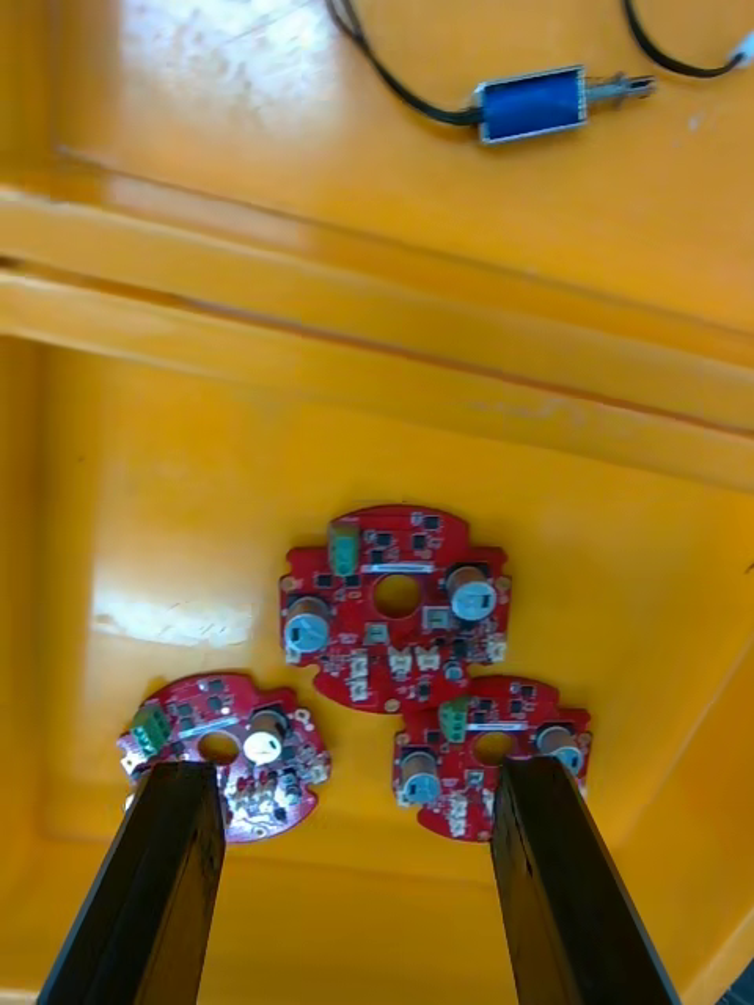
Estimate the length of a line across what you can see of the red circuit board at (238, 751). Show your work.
Actual size ≈ 9.0 cm
Opposite edges: (150, 697), (317, 800)
Apparent size = √((317 - 150)² + (800 - 697)²) = 196 px
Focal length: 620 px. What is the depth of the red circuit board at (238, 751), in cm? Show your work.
Depth = focal length × actual size / apparent size = 620 × 9.0 / 196 = 28.5 cm
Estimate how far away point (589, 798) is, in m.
0.307
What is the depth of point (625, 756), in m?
0.294
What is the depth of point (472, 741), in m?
0.279
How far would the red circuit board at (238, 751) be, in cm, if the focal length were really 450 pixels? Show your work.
Depth = focal length × actual size / apparent size = 450 × 9.0 / 196 = 20.7 cm
